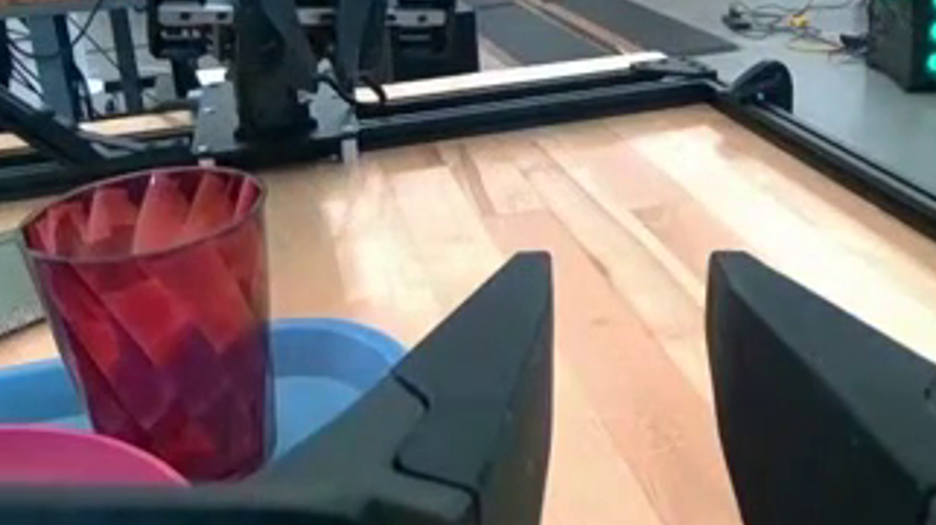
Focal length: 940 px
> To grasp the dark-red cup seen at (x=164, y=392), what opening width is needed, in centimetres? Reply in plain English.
Close to 7.4 cm.
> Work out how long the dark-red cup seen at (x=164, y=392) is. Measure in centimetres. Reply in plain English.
Roughly 11.1 cm at its longest.
